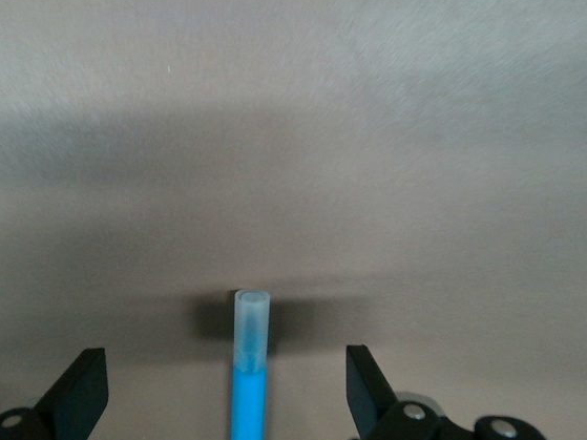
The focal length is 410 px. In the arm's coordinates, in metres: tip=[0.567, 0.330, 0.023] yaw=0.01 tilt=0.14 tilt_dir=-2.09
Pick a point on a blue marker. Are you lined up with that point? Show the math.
Blue marker: pixel (252, 304)
Spot straight below the gripper: (232, 325)
Error right in the image ≈ 0.009 m
Error up in the image ≈ 0.011 m
Image right, in the arm's axes = (cos(yaw), sin(yaw)) = (cos(0.01), sin(0.01)) = (1.000, 0.010)
Image up, in the arm's axes = (-sin(yaw), cos(yaw)) = (-0.010, 1.000)
Move = error right × image right + error up × image up = 0.009 × (1.000, 0.010) + 0.011 × (-0.010, 1.000) = (0.009, 0.011) m
Target = tip + move = (0.567, 0.330) + (0.009, 0.011) = (0.576, 0.341) m
Length of the move = √(0.009² + 0.011²) = 0.014 m
Lined up (within 0.02 m)? 0.014 < 0.02, so yes
